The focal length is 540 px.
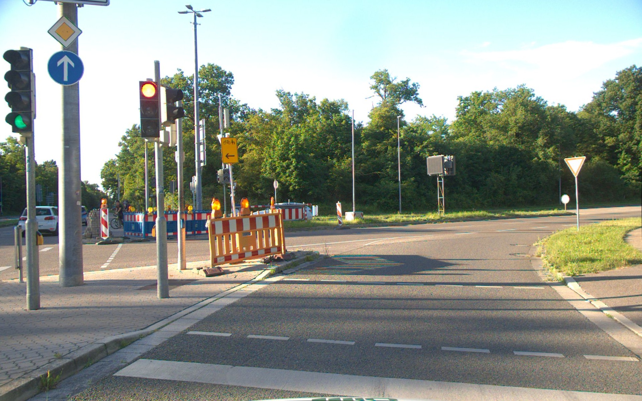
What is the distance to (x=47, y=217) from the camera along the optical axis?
26.5 m

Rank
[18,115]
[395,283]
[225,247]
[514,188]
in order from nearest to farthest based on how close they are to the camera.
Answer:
[18,115] < [395,283] < [225,247] < [514,188]

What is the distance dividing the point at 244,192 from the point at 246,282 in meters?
51.5

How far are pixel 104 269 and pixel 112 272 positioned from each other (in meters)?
0.82

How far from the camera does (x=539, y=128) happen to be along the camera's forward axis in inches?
3001

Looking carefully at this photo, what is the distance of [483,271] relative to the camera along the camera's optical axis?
11.3 metres

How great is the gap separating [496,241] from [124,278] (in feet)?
41.8

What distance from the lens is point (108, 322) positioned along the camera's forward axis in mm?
6617

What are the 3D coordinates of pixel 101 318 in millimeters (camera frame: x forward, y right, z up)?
(6868, -2860, -1476)

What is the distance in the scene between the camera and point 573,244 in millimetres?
15127

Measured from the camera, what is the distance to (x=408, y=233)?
2320cm

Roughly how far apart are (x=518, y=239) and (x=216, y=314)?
14.7 meters

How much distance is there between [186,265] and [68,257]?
18.6 feet

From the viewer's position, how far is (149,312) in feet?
23.5

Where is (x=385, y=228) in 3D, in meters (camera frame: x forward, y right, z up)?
(27.29, 2.97, -1.48)

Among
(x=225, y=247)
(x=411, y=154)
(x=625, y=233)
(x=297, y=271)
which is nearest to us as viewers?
(x=297, y=271)

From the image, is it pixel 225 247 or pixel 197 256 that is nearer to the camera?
pixel 197 256

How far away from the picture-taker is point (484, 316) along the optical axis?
7133 millimetres

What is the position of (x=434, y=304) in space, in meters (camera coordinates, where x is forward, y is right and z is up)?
(7.86, 1.58, -1.49)

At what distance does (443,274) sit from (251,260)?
456cm

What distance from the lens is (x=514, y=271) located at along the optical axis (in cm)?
1123

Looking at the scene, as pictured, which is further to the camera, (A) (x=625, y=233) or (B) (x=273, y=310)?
(A) (x=625, y=233)

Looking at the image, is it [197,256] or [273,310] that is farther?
[197,256]
